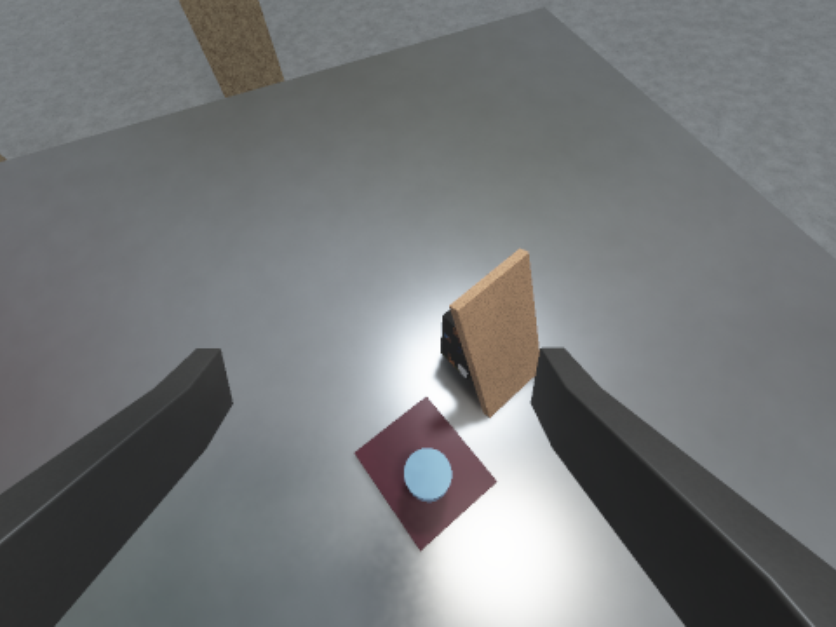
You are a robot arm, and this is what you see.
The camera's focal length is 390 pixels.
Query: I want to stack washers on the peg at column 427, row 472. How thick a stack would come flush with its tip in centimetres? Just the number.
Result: 5
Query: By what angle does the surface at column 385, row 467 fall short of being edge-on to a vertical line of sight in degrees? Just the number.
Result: 90
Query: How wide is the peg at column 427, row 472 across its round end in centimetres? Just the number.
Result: 5
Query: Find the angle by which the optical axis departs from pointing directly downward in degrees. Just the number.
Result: 28
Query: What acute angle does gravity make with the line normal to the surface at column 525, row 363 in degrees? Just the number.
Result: 68
